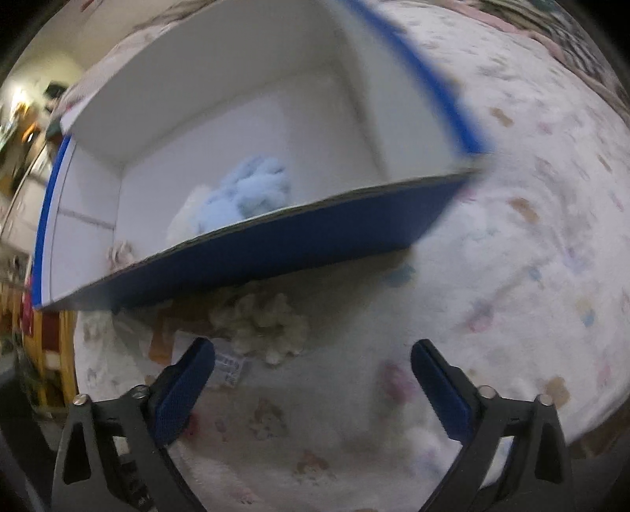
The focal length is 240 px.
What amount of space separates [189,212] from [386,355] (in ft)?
0.546

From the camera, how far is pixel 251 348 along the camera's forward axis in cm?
16.3

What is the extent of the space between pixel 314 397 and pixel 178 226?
0.152m

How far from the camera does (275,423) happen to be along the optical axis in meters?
0.142

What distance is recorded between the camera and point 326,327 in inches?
6.13

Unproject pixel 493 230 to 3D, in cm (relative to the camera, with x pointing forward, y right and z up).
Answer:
(13.9, 13.1, 3.1)

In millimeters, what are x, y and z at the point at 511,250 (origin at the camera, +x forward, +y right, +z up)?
(129, 141, 17)

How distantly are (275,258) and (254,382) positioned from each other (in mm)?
102

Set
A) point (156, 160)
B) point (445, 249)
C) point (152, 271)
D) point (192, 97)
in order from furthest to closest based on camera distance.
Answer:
point (156, 160), point (192, 97), point (445, 249), point (152, 271)

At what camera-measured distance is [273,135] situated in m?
0.191

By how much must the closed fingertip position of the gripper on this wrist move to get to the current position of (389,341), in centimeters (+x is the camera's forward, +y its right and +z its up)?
(1.2, 4.6, -0.6)

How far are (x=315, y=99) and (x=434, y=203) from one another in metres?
0.192

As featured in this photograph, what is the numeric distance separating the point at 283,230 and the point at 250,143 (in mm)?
178

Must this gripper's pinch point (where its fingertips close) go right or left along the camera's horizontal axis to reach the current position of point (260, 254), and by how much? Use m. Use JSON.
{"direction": "left", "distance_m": 0.021}

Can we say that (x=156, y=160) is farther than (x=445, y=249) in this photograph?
Yes

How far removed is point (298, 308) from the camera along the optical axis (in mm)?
164

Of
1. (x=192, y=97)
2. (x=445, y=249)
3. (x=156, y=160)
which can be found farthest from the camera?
(x=156, y=160)

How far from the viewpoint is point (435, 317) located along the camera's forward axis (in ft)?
0.446

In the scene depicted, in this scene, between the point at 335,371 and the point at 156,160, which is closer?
the point at 335,371

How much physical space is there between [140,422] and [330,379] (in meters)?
0.117

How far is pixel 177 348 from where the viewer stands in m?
0.150

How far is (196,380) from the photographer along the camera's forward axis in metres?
0.088

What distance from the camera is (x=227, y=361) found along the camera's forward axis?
16.5 cm

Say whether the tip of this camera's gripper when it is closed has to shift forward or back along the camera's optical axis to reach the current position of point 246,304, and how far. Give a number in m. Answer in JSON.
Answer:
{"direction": "forward", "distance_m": 0.027}

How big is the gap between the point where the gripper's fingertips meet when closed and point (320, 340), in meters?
0.026

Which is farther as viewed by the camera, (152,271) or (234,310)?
(234,310)

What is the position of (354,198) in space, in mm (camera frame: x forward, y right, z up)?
(50, 9, 16)
